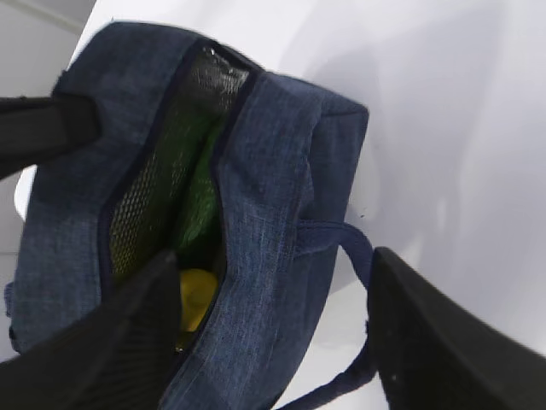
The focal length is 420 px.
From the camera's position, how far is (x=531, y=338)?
309 mm

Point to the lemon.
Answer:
(194, 298)

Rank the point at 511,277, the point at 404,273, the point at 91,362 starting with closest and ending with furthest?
1. the point at 91,362
2. the point at 404,273
3. the point at 511,277

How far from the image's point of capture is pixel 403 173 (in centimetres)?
36.1

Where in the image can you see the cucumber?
[199, 205]

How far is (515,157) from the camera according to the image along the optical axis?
0.33 meters

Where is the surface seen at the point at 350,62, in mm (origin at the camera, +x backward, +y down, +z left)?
(-393, -118, -71)

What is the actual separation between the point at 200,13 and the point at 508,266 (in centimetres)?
39.6

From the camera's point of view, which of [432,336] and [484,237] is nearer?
[432,336]

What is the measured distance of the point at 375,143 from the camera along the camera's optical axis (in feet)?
1.23

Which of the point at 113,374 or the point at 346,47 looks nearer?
the point at 113,374

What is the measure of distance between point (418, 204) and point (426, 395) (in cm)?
28.9

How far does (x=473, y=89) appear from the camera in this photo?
0.35 meters

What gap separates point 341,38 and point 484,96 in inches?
5.48

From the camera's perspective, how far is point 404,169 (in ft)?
1.18

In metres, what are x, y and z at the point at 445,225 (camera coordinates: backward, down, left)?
(-0.342, 0.030, -0.139)

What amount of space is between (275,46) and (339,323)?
0.28 m

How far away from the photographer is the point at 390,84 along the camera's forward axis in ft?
1.23

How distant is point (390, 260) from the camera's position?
0.11 meters
